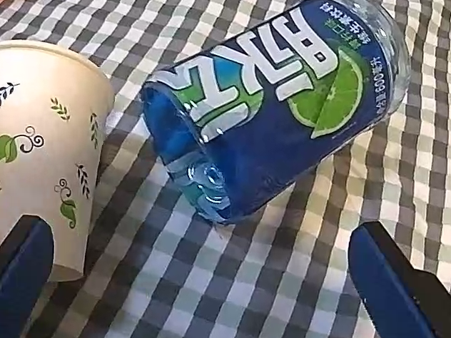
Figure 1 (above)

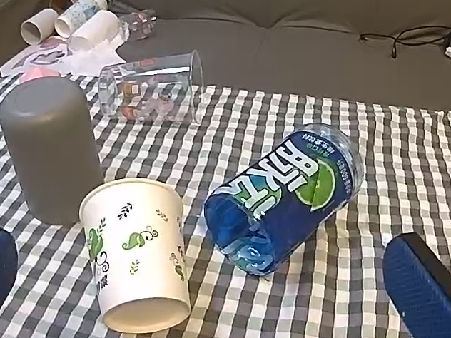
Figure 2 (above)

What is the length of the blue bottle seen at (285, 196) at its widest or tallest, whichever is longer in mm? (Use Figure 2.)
I'd put the blue bottle seen at (285, 196) at 122 millimeters.

